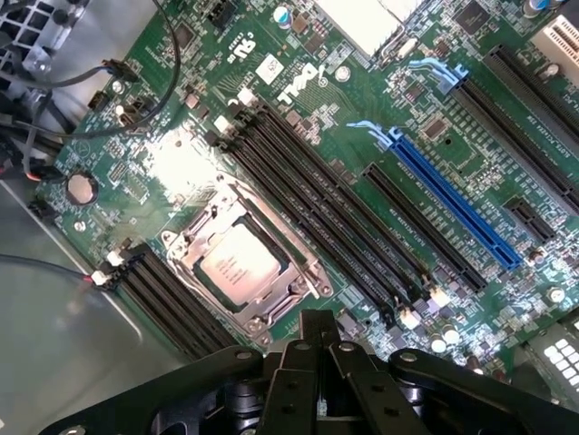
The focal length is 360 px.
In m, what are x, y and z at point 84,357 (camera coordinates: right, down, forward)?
(-0.122, 0.083, 0.210)

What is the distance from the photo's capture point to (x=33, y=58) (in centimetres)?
24.7

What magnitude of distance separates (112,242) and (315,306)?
14.8 cm

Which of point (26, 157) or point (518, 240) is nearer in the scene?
point (518, 240)

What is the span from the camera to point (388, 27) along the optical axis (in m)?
0.178

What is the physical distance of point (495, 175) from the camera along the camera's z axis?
7.34 inches

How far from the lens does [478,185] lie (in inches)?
7.45

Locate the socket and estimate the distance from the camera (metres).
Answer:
[245,267], 0.221 metres

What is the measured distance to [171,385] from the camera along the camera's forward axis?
0.086 m

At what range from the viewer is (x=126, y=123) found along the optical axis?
0.216 meters

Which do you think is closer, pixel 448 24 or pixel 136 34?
pixel 448 24

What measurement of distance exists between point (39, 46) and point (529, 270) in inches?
13.41

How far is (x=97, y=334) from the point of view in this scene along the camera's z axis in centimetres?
22.6

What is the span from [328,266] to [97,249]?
0.546 ft

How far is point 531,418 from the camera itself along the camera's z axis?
0.075 metres

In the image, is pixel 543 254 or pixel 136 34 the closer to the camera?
pixel 543 254

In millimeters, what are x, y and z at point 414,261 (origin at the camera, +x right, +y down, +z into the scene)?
(70, 25, 200)

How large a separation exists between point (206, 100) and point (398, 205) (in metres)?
0.129
